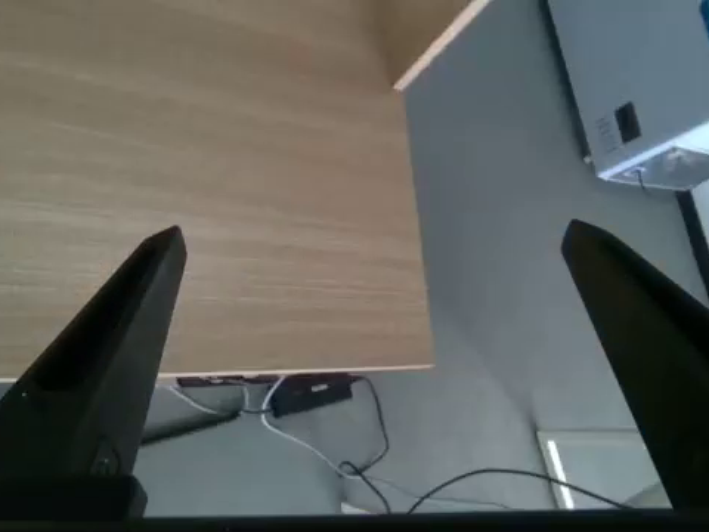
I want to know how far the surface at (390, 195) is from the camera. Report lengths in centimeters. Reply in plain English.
About 55 centimetres from the camera.
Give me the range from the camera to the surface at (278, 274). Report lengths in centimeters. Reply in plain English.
Looks like 45 centimetres.
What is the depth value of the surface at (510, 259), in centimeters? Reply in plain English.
Estimated at 166 centimetres.
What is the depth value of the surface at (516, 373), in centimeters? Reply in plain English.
That's 153 centimetres.
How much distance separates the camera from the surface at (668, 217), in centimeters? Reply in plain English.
Maybe 220 centimetres.
